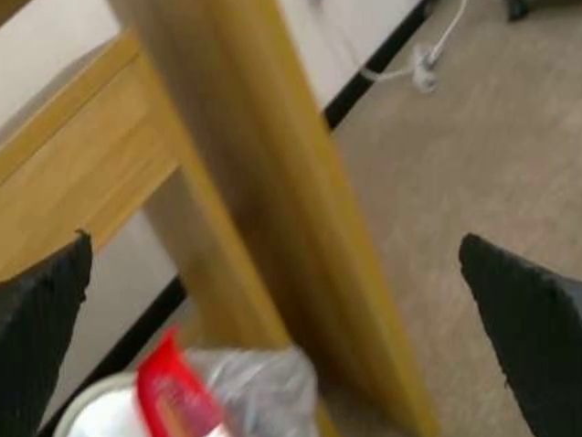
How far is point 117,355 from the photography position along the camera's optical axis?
94.8 centimetres

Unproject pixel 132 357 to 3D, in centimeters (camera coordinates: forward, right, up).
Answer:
(97.6, -36.6, -24.0)

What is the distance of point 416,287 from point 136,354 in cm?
62.4

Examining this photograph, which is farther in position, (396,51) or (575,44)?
(396,51)

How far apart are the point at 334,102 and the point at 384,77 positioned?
16.4 cm

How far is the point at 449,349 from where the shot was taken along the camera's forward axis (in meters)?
0.633

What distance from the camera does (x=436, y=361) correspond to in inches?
24.82

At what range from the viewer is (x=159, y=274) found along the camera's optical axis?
0.984 metres

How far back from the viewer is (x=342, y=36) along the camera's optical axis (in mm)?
1215

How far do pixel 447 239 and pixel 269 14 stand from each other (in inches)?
20.23

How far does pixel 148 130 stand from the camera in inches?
12.90

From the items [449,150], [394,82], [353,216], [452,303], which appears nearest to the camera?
[353,216]

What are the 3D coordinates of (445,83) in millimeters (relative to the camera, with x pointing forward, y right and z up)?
(1104, 359, 238)

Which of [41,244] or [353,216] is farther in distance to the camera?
[353,216]

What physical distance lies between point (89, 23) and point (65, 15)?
0.047 m

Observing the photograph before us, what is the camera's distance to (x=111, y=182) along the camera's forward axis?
0.316m

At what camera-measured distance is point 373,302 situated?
18.69 inches

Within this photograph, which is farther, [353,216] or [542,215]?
[542,215]

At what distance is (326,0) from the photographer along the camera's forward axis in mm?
1167

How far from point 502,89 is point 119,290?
34.18 inches

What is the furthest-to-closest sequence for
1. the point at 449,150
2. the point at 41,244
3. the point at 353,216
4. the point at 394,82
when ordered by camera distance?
the point at 394,82
the point at 449,150
the point at 353,216
the point at 41,244

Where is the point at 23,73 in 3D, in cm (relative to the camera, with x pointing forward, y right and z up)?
(80.2, -51.2, 20.9)

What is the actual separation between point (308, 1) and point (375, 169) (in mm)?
375
